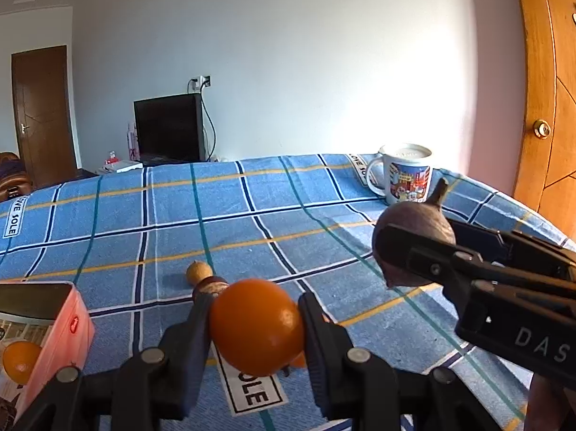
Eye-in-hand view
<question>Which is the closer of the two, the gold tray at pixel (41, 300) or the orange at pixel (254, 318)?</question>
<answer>The orange is nearer the lens.</answer>
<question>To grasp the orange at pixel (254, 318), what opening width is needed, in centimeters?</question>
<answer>Close to 3.3 cm.</answer>
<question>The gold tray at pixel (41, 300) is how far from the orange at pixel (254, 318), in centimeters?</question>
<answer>My estimate is 21.7 cm.</answer>
